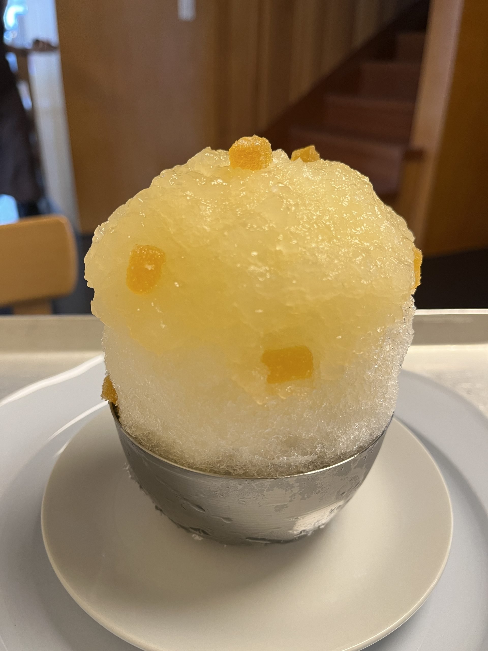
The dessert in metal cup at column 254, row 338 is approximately 11.3 centimetres in width.
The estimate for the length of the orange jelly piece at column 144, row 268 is 1.8 centimetres.
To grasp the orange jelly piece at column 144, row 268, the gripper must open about 1.2 centimetres.
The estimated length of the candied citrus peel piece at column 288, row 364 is 1.8 centimetres.
